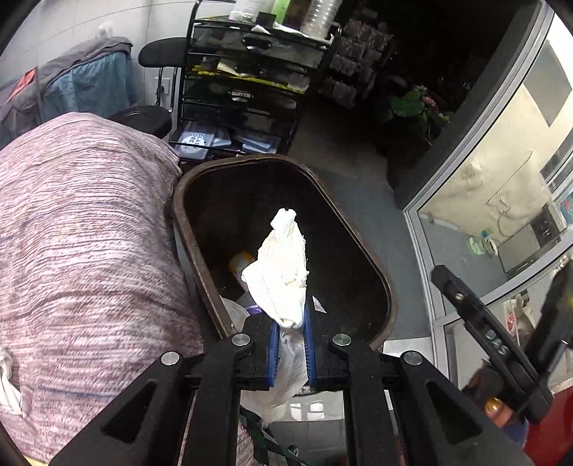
Could you check if the surface at x=460, y=139 is closer to the camera than 80 inches? Write 1 for yes and 0 for no.
1
Tell me by how much the surface at x=431, y=323 is farther from the camera than the surface at x=242, y=105. [inches] Reply in plain English.
The surface at x=431, y=323 is farther from the camera than the surface at x=242, y=105 by 18.3 inches.
The surface at x=273, y=364 or the surface at x=311, y=193, which one's closer? Reply in plain English.
In the comparison between the surface at x=311, y=193 and the surface at x=273, y=364, the closer to the camera is the surface at x=273, y=364.
Give me the depth of the surface at x=221, y=79. [inches] Reply in plain English.
Measured from the camera, the surface at x=221, y=79 is 18.9 inches away.
